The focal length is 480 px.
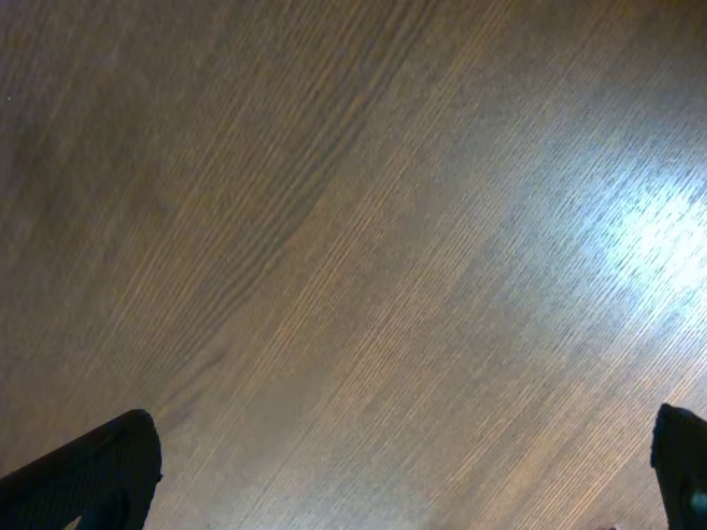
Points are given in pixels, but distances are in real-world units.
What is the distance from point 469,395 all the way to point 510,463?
0.064 meters

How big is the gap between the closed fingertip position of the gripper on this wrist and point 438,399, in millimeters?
239

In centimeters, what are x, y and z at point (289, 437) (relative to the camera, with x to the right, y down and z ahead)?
(-4.3, 11.8, 33.1)

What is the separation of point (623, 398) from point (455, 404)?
0.118 meters

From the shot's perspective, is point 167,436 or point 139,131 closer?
point 139,131

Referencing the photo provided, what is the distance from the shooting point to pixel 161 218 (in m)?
0.294

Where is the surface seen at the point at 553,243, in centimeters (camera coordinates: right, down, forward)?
(12.6, -1.3, 29.2)

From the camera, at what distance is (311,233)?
0.294 m

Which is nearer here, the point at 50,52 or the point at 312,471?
the point at 50,52

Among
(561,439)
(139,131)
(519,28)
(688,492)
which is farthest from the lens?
(561,439)

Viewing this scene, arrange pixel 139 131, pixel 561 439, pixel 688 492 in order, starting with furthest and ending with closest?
pixel 561 439 > pixel 139 131 > pixel 688 492

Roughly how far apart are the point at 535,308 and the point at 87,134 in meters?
0.290

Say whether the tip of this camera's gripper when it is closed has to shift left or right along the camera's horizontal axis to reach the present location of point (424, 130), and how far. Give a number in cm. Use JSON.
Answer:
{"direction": "right", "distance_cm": 3.5}

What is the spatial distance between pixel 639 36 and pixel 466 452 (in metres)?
0.286

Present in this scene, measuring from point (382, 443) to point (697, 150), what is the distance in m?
0.277

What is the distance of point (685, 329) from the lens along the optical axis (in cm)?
30.5

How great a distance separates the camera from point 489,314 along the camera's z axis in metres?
0.305

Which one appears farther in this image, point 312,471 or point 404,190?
point 312,471

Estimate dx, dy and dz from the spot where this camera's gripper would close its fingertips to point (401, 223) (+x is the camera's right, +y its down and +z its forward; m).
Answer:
(0.023, -0.060, 0.196)

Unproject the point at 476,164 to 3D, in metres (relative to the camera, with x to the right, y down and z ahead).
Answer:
(0.074, -0.060, 0.281)

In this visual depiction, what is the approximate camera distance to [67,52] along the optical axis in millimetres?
272

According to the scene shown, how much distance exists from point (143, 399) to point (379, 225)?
7.64 inches

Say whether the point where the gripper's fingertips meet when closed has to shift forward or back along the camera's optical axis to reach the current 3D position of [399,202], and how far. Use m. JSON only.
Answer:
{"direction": "forward", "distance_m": 0.193}

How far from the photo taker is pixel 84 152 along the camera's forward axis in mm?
285

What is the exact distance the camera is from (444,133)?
277 millimetres

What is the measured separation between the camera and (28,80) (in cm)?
27.6

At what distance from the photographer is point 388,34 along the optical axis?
0.264 m
